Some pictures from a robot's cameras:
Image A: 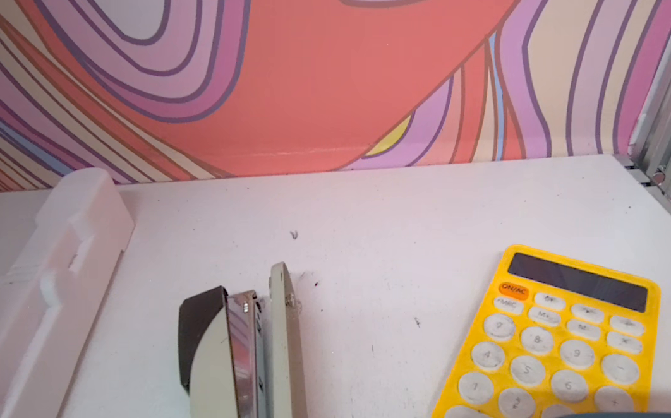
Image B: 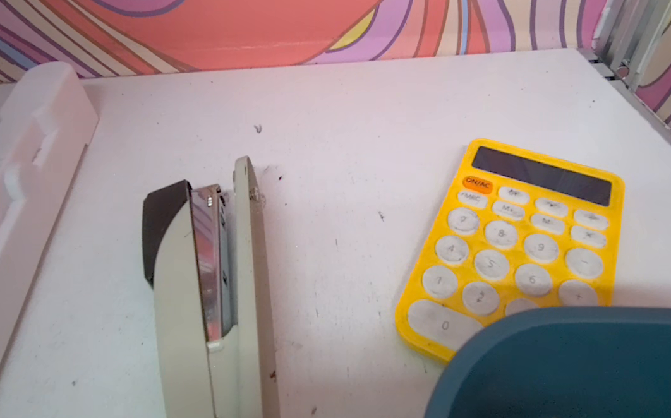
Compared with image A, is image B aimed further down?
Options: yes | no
yes
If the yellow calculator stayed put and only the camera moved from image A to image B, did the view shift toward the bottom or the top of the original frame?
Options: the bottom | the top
the bottom
